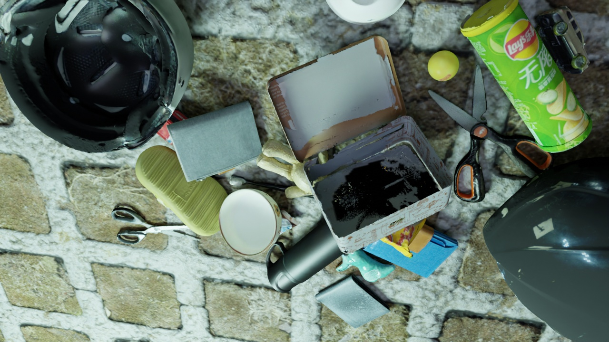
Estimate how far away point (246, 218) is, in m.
0.721
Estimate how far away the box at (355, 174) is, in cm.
61.6
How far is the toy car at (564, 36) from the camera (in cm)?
55.2
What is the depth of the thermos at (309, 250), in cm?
76.9
